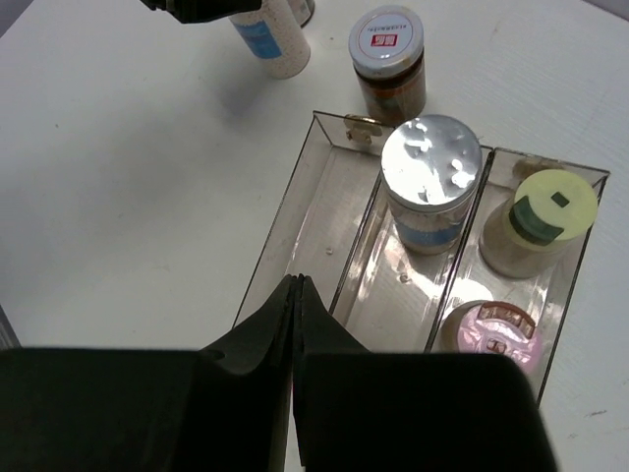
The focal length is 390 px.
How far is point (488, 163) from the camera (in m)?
0.302
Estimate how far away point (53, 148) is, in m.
0.539
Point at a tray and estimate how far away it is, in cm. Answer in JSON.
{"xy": [391, 295], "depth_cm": 35.9}
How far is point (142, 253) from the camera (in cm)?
45.3
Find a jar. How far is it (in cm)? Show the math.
Position in the image: (387, 36)
Endpoints: (354, 67), (422, 64)
Apparent size = sqrt((422 - 354)^2 + (67 - 64)^2) = 68 px
Real size ≈ 5.8 cm
Depth = focal length * real size / apparent size = 390 * 5.8 / 68 = 33.3 cm
